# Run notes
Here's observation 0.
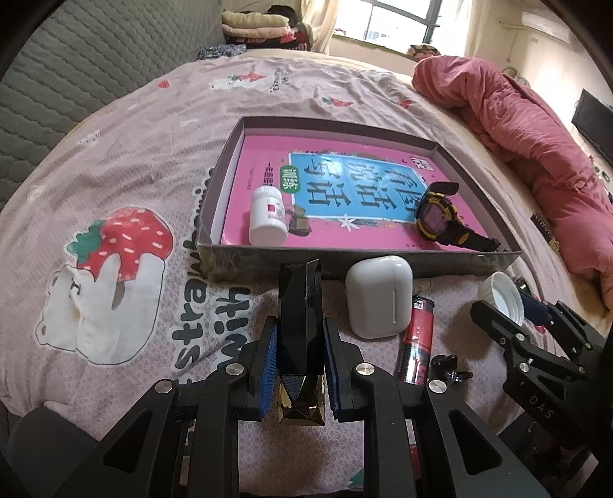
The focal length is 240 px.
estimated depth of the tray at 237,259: 143 mm
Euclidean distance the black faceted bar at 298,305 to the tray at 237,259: 55 mm
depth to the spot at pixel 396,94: 536 mm
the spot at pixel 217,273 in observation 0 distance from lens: 152 mm
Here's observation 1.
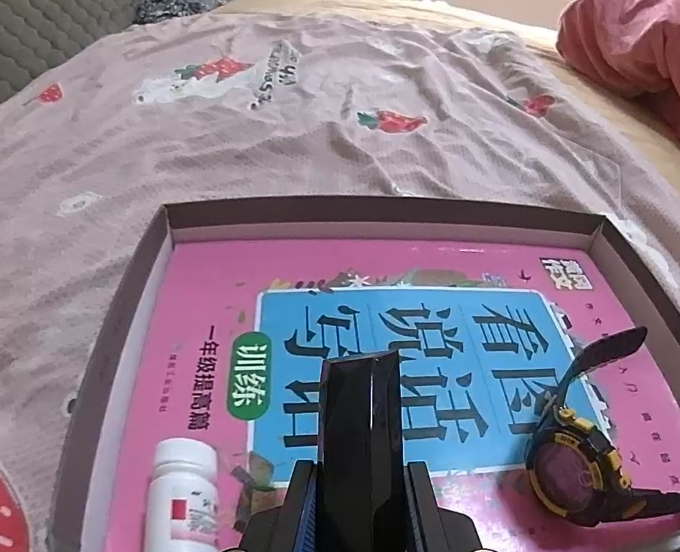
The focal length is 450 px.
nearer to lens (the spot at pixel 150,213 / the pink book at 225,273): the pink book at 225,273
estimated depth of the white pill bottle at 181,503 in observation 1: 130 mm
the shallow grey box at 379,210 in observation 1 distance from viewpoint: 281 mm
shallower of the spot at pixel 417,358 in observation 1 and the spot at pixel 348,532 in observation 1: the spot at pixel 348,532 in observation 1
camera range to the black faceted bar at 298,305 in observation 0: 111 mm
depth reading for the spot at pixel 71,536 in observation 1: 120 mm
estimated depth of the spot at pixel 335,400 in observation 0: 66 mm
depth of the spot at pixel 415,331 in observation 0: 151 mm
